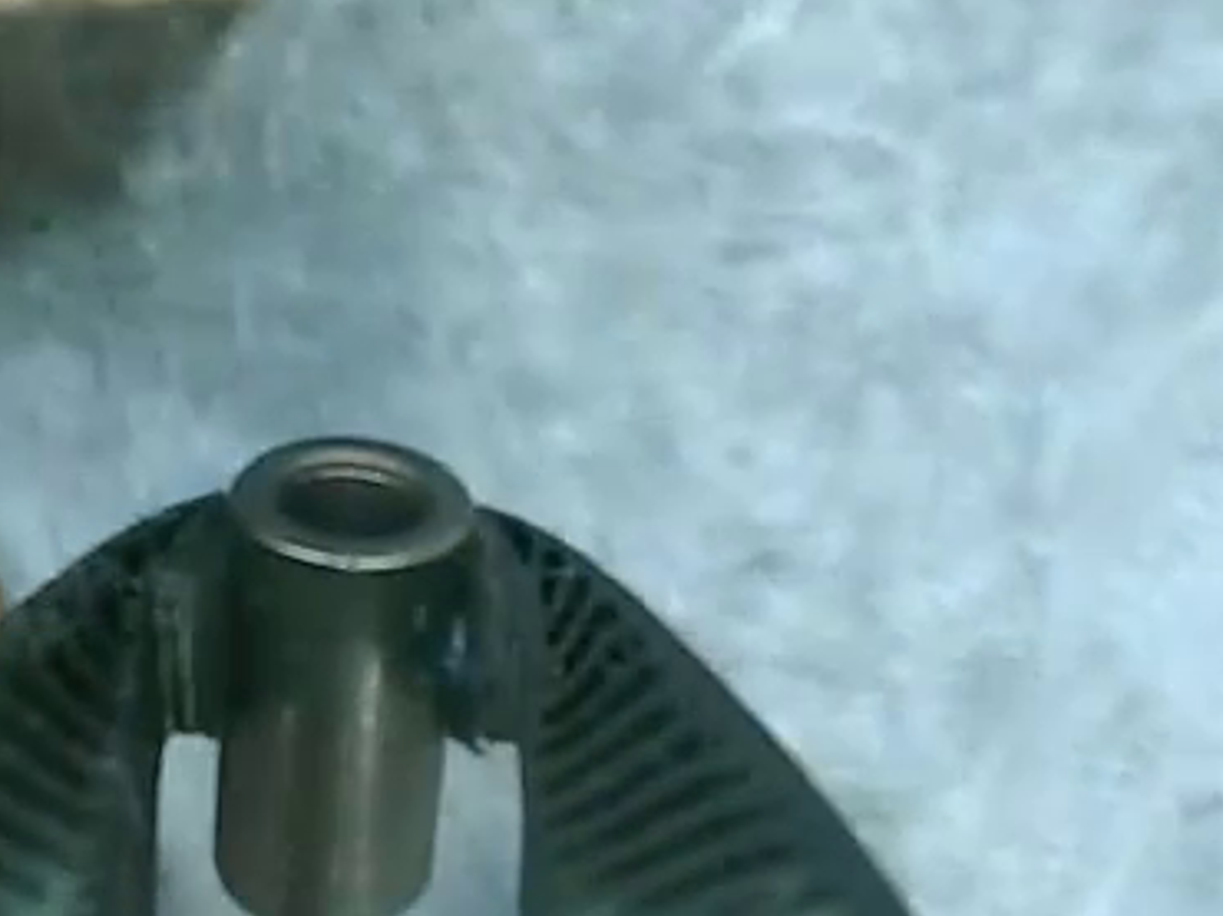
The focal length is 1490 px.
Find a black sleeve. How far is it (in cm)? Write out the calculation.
Position in the image: (325, 758)
Edges: (213, 689), (474, 689)
Span in pixels = 474 - 213 = 261 px
Real span ≈ 2.0 cm
Distance = focal length × real span / span in pixels = 1490 × 2.0 / 261 = 11.4 cm
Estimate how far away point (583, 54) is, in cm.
13.2
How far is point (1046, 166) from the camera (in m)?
0.132
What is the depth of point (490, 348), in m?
0.139
